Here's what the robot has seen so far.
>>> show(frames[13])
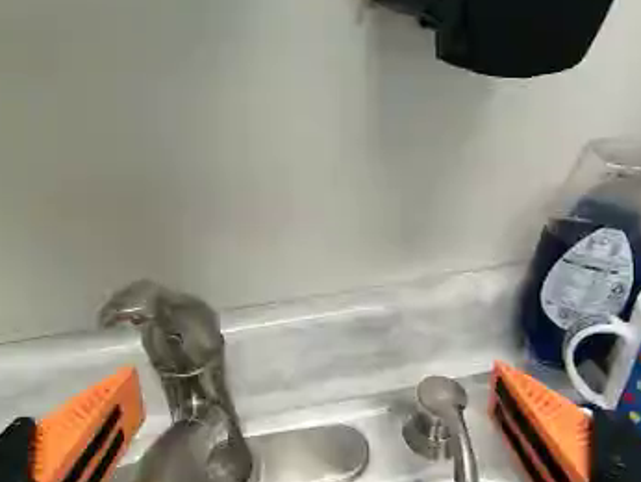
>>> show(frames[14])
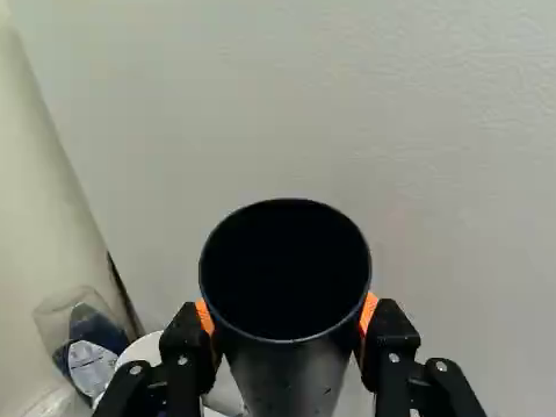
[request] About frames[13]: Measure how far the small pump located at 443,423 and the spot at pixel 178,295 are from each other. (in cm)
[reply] 24.9 cm or so.
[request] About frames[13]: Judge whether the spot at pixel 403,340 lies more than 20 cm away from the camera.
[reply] yes
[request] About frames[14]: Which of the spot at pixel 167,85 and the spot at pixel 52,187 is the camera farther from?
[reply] The spot at pixel 52,187 is the farther one.
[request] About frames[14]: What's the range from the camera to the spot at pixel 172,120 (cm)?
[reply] 27.1 cm from the camera.
